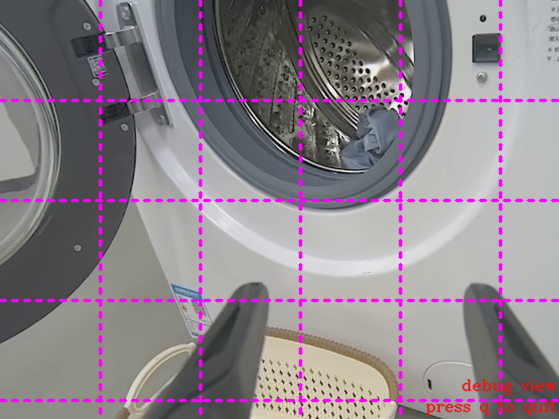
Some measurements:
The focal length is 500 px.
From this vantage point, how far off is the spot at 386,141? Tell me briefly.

Looks like 0.515 metres.

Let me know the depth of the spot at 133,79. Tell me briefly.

Somewhere near 0.557 metres.

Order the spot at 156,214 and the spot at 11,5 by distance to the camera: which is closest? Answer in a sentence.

The spot at 11,5 sits closer.

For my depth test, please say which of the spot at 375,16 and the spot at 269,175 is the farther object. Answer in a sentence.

The more distant is the spot at 375,16.

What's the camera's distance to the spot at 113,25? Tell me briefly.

Maybe 0.553 metres.

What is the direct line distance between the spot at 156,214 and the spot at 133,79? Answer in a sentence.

The distance is about 0.193 metres.

